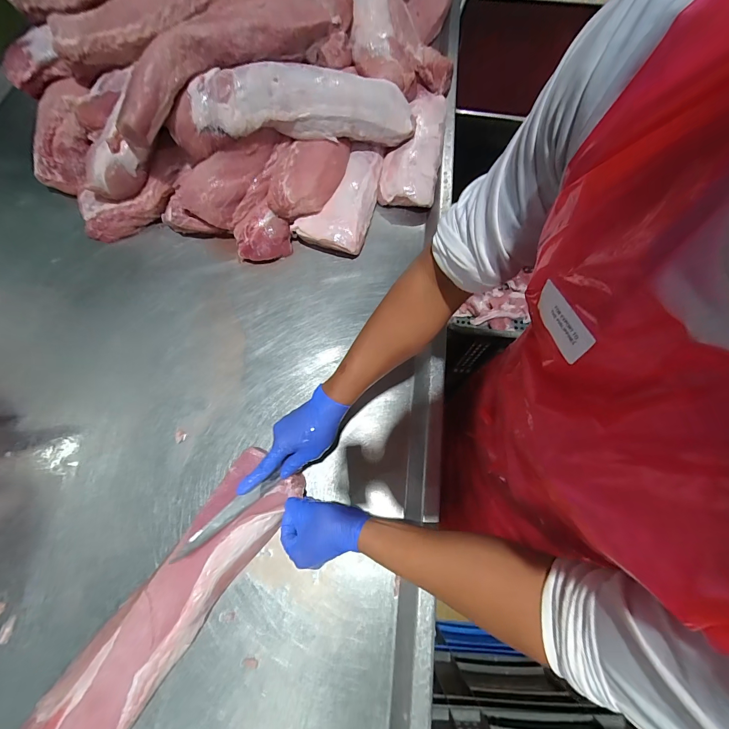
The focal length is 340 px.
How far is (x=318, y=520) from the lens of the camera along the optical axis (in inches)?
16.75

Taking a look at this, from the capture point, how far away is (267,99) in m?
0.59

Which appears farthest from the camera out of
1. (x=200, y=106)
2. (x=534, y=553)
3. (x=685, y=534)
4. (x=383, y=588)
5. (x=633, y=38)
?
(x=200, y=106)

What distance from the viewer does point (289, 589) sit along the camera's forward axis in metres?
0.49

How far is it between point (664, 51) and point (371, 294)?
53.0 cm

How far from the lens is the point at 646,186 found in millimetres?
174

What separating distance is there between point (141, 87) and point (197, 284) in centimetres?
31.0

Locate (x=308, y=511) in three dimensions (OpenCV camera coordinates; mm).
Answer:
(-72, 188, 435)

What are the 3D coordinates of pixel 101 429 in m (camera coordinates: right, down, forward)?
(-0.443, 0.109, 0.572)

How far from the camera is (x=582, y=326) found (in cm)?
20.5

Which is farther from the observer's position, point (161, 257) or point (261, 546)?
point (161, 257)

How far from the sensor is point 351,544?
0.41 metres

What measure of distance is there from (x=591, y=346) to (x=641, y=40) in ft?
0.51

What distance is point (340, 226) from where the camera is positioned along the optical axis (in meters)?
0.67

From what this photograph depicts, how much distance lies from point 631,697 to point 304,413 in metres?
0.40

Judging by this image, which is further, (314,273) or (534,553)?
(314,273)

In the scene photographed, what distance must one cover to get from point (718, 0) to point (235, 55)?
25.42 inches

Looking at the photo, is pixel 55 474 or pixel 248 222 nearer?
pixel 55 474

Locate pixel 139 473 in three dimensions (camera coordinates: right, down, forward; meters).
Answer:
(-0.360, 0.175, 0.544)

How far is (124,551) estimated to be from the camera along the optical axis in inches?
19.86

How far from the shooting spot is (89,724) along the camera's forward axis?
1.313 ft

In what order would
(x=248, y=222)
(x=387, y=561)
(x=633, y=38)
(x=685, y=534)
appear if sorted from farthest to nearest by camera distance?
1. (x=248, y=222)
2. (x=387, y=561)
3. (x=633, y=38)
4. (x=685, y=534)

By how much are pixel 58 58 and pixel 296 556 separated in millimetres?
985
